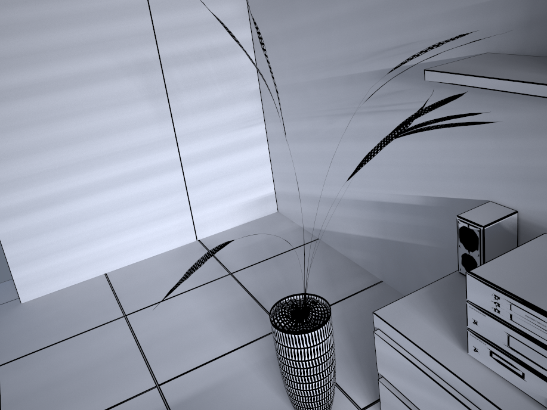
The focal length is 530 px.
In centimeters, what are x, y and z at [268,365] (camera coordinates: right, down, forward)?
(-2, 68, 232)

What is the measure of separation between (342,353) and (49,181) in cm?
181

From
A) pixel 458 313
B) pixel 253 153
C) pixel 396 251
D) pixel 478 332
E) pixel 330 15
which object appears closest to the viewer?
pixel 478 332

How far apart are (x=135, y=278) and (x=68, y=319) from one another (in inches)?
17.0

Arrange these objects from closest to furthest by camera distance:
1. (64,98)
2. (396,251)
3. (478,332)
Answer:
(478,332), (396,251), (64,98)

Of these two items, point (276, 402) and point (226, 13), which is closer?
point (276, 402)

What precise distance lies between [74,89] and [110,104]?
21 centimetres

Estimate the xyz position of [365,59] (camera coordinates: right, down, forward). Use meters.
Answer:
(0.41, -0.64, 2.28)

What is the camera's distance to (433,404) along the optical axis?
1608 millimetres

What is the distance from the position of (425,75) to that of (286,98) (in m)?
1.53

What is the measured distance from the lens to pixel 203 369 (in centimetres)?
236

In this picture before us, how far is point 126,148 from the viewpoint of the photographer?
120 inches

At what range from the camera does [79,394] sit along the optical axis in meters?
2.32

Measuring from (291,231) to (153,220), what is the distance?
34.2 inches

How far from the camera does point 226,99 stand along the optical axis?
325 cm

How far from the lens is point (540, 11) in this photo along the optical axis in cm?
148

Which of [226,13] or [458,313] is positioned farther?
[226,13]

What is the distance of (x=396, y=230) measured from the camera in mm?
2497

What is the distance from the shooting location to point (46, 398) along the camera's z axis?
2.33 meters

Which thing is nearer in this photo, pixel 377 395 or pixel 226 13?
pixel 377 395

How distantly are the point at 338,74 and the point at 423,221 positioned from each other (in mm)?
805

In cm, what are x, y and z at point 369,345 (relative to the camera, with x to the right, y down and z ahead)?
(41, 60, 234)

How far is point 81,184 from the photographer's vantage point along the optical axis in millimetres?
2998
